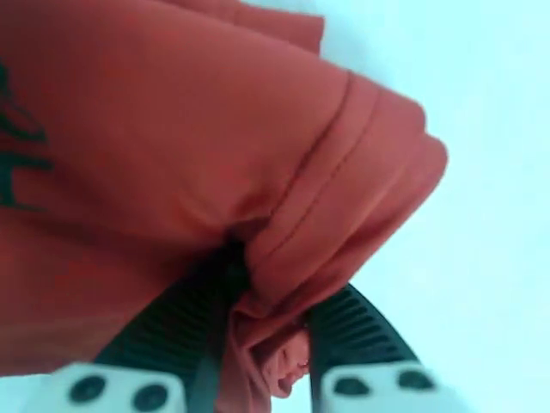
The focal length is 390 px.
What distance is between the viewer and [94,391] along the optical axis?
2.90 inches

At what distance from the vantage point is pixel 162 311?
9.8cm

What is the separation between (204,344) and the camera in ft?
0.288

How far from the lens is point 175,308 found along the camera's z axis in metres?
0.099

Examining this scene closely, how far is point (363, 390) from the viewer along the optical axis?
0.075 meters

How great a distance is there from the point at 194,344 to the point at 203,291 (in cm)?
2.0

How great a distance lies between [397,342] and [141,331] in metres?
0.059

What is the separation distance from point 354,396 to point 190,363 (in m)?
0.035

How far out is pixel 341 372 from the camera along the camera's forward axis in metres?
0.076

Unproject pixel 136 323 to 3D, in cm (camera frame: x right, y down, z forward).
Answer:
(-3.5, 2.8, 9.3)

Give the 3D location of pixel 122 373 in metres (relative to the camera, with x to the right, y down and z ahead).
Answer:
(-0.031, 0.032, 0.075)

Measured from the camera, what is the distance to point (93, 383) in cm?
7.4

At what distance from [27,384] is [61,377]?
0.393ft

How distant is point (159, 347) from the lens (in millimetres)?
86

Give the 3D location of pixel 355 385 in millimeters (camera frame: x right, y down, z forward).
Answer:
(14, 35, 75)

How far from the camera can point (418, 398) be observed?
7.1 cm
